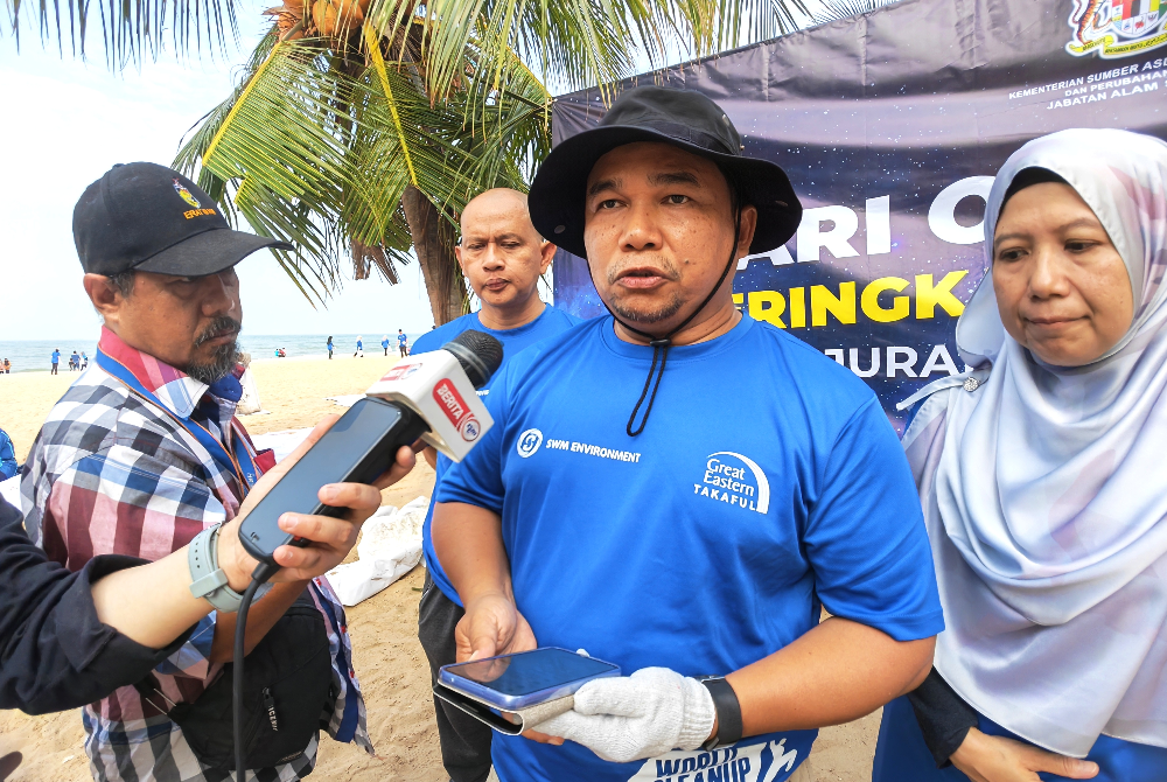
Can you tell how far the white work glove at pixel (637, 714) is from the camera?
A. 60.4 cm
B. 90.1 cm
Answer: A. 60.4 cm
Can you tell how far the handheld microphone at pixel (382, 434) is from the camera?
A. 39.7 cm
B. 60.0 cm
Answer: B. 60.0 cm
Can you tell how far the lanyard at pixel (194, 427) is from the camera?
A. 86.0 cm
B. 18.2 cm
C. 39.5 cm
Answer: A. 86.0 cm
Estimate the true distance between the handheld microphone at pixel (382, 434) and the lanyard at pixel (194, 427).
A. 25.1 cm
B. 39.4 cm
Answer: B. 39.4 cm
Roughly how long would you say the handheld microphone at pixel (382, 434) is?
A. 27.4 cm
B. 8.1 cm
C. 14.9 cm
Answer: A. 27.4 cm
